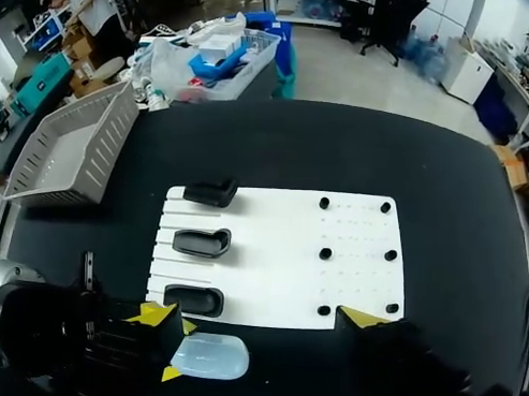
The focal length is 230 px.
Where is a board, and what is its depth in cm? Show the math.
Location: (275, 245)
Edge pixels: (274, 328), (281, 189)
Apparent size = √((281 − 274)² + (328 − 189)²) = 139 px
Physical size ≈ 16.0 cm
Depth = focal length × physical size ÷ apparent size = 230 × 16.0 ÷ 139 = 26.5 cm
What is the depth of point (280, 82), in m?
1.073
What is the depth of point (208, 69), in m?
0.535
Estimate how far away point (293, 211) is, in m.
0.261
